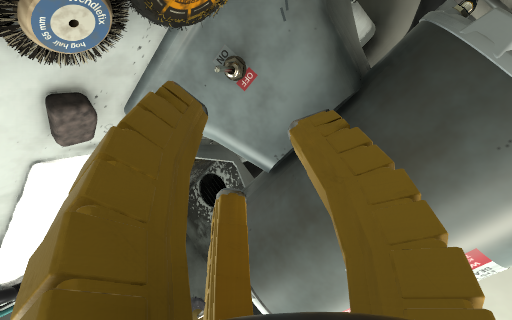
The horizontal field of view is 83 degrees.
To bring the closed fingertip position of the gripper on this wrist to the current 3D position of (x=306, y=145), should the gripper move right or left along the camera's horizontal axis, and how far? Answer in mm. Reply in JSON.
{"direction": "right", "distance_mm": 26}

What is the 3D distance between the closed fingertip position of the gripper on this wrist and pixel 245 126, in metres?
0.112

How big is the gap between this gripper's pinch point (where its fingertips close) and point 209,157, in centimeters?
30.8

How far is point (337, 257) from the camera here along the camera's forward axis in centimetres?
20.2

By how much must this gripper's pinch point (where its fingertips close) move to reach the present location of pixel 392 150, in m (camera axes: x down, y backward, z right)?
(-0.003, -0.041, 0.089)

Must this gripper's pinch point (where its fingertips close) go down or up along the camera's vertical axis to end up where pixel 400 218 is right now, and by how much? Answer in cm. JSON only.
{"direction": "down", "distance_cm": 1.7}

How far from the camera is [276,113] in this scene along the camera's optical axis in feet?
0.760

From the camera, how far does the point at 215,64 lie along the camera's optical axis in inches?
9.06

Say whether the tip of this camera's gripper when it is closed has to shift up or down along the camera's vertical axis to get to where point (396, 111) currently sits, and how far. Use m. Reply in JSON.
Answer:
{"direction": "up", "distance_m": 0.027}

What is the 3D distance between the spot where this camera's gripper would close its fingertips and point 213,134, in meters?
0.131

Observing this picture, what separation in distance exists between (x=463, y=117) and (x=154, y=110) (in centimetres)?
15.5

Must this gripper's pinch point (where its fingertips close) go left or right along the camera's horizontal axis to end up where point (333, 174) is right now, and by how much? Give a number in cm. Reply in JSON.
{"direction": "right", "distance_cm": 3.2}

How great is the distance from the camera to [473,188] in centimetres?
15.6

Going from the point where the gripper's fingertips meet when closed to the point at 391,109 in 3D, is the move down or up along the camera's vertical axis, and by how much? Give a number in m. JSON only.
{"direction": "up", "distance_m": 0.029}

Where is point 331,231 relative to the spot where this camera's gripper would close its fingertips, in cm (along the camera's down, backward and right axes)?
(5.2, -6.5, 5.8)

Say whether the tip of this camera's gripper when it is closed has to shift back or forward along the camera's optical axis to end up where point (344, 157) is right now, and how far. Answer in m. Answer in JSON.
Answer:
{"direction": "back", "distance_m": 0.037}

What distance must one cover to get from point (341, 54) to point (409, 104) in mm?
65

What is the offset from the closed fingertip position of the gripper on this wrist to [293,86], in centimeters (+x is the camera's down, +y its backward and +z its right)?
(-5.3, -8.4, 3.5)

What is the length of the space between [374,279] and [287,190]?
0.166 m

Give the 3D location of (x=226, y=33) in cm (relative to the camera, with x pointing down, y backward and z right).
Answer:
(-9.4, -21.8, -2.2)
